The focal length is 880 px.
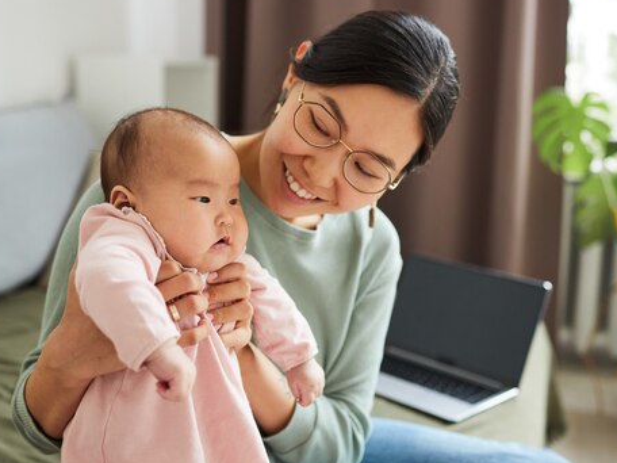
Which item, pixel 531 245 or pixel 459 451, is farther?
pixel 531 245

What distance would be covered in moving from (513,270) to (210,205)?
1914 millimetres

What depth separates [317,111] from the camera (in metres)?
1.11

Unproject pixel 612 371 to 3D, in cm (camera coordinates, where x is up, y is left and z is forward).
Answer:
(-48, -104, 303)

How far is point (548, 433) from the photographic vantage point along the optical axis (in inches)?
103

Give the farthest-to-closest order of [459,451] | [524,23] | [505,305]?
[524,23]
[505,305]
[459,451]

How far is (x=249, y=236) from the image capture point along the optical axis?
3.99ft

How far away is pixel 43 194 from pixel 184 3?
1083 mm

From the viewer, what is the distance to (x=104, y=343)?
919 millimetres

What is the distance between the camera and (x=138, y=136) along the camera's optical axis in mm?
963

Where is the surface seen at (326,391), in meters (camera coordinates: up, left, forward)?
(-0.24, -0.03, 1.31)

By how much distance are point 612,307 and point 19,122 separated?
6.32 feet

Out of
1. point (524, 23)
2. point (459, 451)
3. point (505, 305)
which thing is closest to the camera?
point (459, 451)

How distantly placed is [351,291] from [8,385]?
76 centimetres

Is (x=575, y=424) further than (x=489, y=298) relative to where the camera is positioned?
Yes

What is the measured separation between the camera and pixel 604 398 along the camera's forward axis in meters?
2.88

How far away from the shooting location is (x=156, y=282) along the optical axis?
91cm

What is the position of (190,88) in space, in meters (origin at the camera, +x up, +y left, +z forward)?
(0.46, 0.38, 2.86)

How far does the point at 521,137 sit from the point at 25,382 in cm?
193

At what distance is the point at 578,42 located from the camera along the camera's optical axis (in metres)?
3.00

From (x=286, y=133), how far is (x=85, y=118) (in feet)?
5.34

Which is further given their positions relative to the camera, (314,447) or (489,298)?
(489,298)

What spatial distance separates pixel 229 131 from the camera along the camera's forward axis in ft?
10.1
